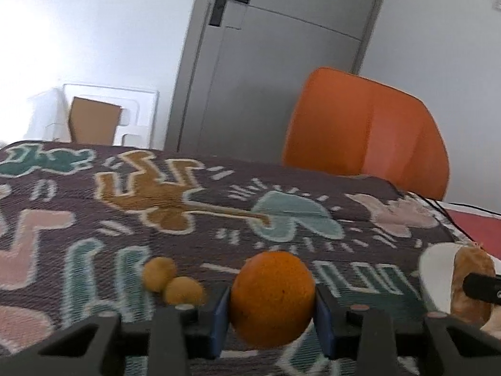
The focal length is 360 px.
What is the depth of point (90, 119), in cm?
143.4
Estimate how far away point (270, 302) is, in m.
0.121
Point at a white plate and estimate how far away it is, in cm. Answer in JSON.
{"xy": [435, 267], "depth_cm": 34.2}
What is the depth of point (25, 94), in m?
1.316
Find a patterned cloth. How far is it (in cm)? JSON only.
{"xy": [44, 236], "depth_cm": 26.0}
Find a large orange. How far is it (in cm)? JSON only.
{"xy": [273, 288], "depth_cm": 12.3}
